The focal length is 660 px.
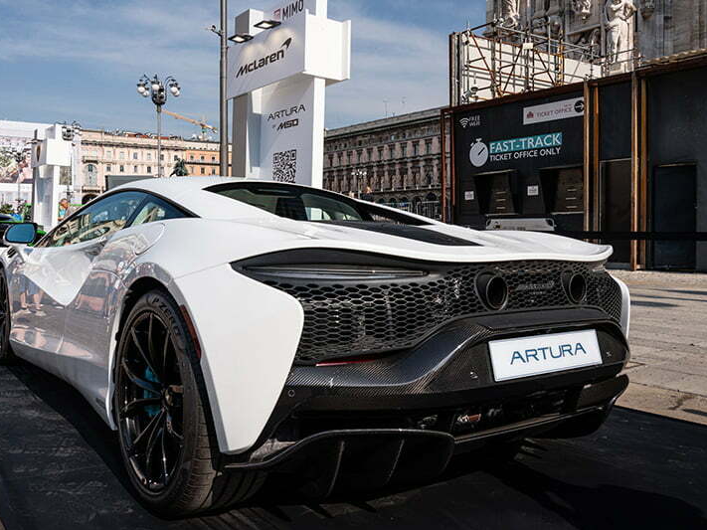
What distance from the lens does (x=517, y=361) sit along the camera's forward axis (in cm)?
200

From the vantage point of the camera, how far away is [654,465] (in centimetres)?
267

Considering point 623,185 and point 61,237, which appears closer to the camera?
point 61,237

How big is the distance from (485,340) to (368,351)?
1.16ft

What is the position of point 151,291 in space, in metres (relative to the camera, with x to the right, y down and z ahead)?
(-0.65, 0.09, 2.10)

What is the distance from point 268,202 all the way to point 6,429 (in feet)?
4.91

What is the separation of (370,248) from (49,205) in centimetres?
1782

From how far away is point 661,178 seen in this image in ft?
47.3

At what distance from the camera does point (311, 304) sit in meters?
1.79

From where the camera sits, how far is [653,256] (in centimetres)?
1462

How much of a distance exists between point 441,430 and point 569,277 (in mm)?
736

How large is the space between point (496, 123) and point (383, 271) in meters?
16.5

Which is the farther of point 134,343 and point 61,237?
point 61,237

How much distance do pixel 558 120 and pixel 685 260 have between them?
429cm

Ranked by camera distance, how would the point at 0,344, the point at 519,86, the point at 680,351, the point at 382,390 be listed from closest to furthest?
the point at 382,390, the point at 0,344, the point at 680,351, the point at 519,86

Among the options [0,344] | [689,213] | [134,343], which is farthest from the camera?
[689,213]

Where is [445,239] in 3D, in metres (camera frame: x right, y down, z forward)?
(0.31, -0.09, 2.26)

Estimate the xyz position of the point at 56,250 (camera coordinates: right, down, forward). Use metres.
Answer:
(-1.52, -0.08, 3.28)

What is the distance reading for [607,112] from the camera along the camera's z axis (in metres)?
15.1

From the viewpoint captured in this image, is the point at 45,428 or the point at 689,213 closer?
the point at 45,428

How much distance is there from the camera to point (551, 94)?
52.8 ft

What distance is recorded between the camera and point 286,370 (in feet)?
5.72

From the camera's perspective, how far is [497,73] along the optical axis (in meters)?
19.8
